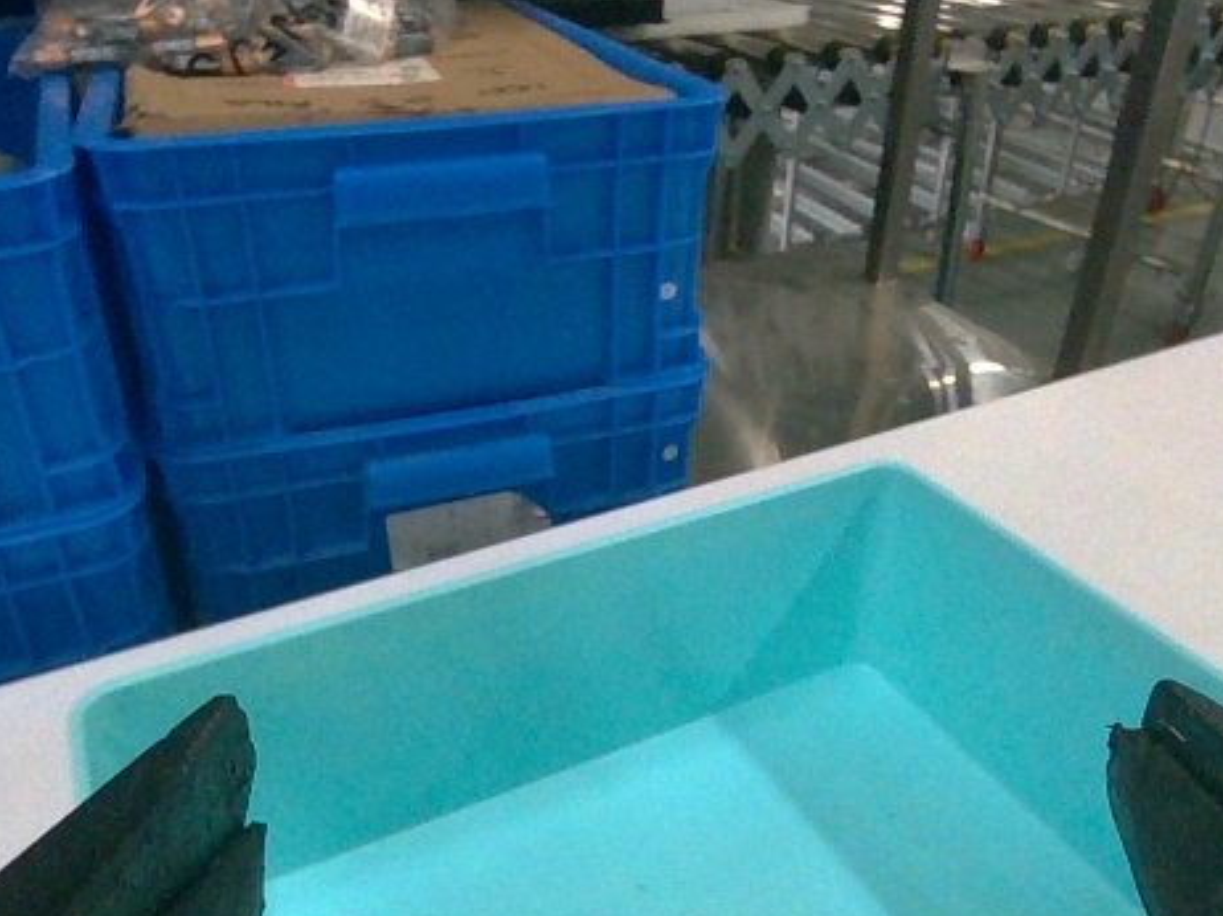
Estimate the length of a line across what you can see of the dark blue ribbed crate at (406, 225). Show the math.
Real span ≈ 30.3 cm
Opposite edges: (119, 266), (704, 183)
Span in pixels = sqrt((704 - 119)^2 + (266 - 183)^2) = 591 px
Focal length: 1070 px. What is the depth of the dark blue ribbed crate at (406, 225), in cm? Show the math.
Distance from the camera = focal length * real span / span in pixels = 1070 * 30.3 / 591 = 54.9 cm
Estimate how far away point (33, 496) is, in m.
0.485
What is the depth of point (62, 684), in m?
0.469
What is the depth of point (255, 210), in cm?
50.1
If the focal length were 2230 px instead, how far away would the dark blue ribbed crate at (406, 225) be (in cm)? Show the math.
Distance from the camera = focal length * real span / span in pixels = 2230 * 30.3 / 591 = 114.3 cm
